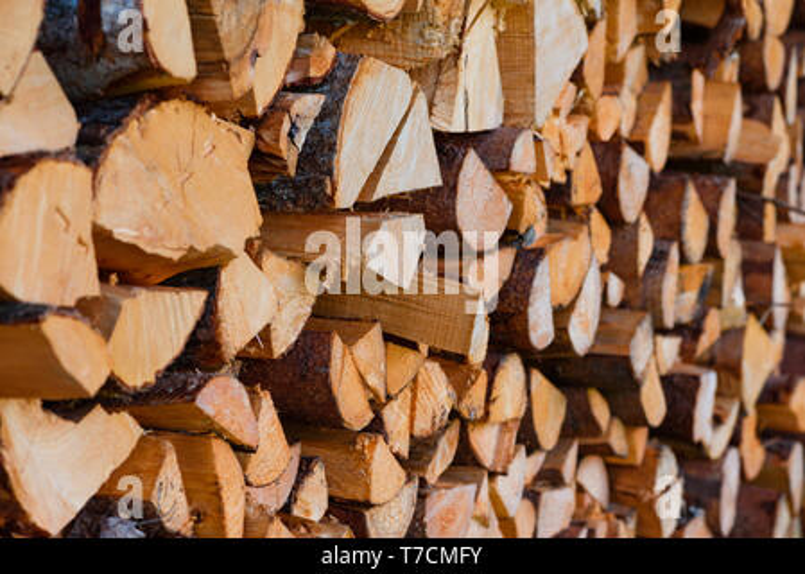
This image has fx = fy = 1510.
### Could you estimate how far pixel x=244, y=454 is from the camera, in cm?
143.0

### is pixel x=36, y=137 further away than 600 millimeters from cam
yes

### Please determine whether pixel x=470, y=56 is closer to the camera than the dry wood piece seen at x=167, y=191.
no

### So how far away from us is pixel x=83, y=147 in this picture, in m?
1.195

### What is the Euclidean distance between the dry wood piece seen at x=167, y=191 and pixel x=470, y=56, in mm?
512

